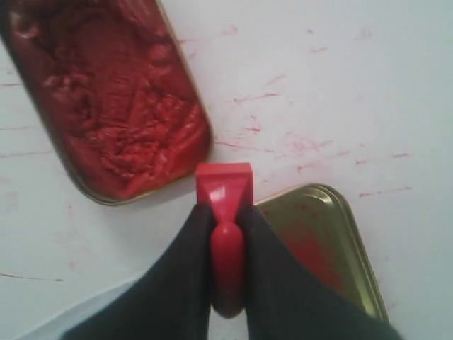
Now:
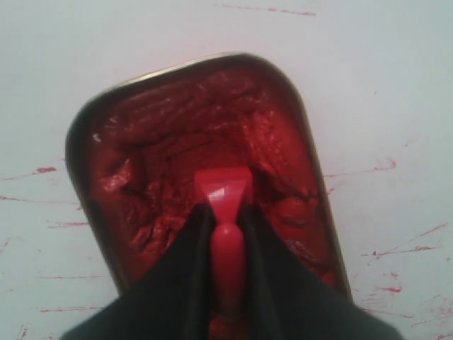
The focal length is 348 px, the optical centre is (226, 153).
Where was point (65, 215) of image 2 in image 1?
[16, 99]
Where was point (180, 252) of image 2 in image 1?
on the gripper
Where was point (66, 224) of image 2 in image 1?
[17, 104]
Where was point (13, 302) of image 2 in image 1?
out of view
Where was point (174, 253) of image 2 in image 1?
on the gripper
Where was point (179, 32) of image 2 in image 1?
out of view
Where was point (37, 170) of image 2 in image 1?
out of view
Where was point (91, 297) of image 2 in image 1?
[34, 151]
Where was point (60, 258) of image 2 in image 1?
[13, 126]
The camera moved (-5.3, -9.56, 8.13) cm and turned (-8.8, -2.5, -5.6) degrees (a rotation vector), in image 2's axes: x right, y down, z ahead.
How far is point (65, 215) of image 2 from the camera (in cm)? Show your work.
Same point in image 1: (16, 99)
Lens distortion: small
Without the rotation = (16, 99) rotated by (8.8, 2.5, 5.6) degrees = (37, 24)
Shift in y = 24 - 215 = -191 px
Pixels from centre = 24 - 153 = -129 px
Depth = (focal length × move down - pixels from centre × move ahead) / shift = (348 × (-9.56) - (-129) × 8.13) / (-191) = (-3326.88 - (-1048.77)) / (-191) = -2278.11 / (-191) = 11.9 cm
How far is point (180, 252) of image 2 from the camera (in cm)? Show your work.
Same point in image 1: it moves with the camera, so can't triangulate
Depth by eye ≈ 8.8 cm
